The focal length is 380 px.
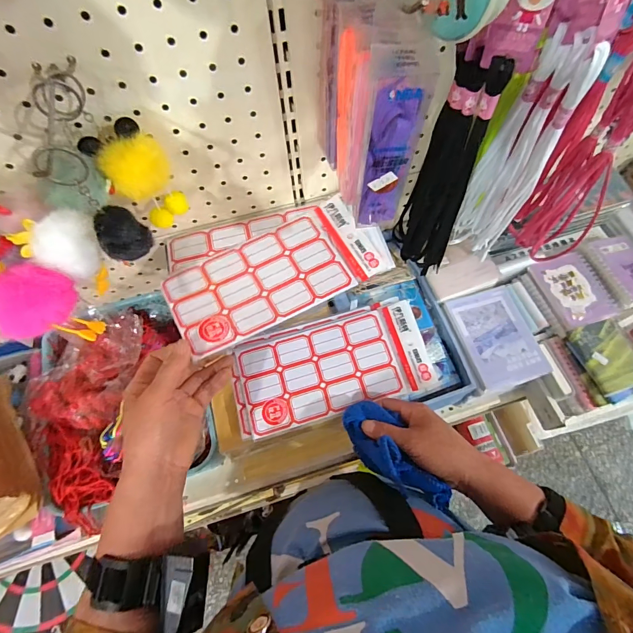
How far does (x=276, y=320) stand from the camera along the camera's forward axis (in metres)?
0.42

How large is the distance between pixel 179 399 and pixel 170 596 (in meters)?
0.17

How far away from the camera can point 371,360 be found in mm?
492

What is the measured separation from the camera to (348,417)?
428 millimetres

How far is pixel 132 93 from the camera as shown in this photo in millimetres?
326

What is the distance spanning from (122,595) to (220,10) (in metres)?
0.45

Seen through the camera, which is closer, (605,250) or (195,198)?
(195,198)

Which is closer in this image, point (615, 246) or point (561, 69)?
point (561, 69)

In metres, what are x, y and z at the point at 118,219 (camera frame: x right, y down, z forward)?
(-0.149, -0.073, 0.294)

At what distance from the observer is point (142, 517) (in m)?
0.32

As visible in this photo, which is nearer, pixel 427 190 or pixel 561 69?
pixel 561 69

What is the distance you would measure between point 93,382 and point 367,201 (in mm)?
414

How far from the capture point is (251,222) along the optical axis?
481mm

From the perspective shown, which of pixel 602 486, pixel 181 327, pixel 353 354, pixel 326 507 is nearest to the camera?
pixel 326 507

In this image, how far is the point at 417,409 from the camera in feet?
1.36

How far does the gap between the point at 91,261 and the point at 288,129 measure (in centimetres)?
23.3

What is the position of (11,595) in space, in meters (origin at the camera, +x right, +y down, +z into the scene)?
(-0.503, 0.463, 0.648)

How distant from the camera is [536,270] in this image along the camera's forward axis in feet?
1.87

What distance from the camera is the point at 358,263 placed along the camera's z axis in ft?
1.47

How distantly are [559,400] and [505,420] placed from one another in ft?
0.84

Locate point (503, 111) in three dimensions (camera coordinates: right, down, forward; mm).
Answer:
(194, -212, 384)

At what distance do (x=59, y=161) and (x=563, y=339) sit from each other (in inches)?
24.74

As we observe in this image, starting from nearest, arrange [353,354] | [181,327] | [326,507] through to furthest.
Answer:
[326,507] → [181,327] → [353,354]
